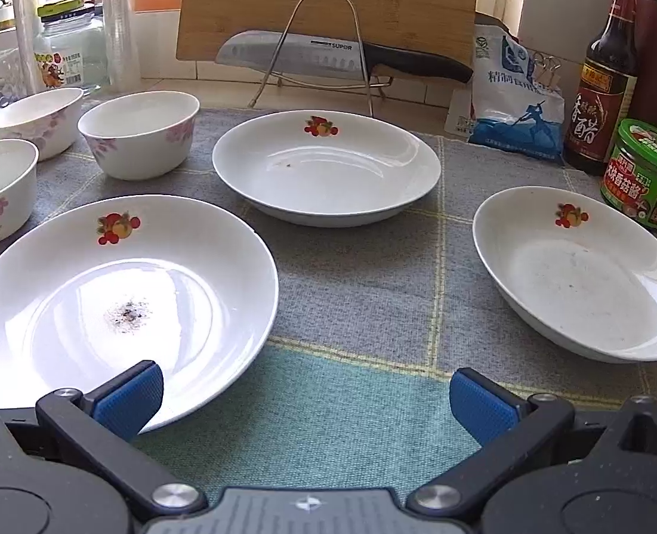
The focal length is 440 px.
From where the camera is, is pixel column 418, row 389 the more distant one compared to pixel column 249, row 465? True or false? true
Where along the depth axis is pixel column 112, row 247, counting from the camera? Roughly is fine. 27 cm
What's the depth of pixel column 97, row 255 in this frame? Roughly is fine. 27 cm
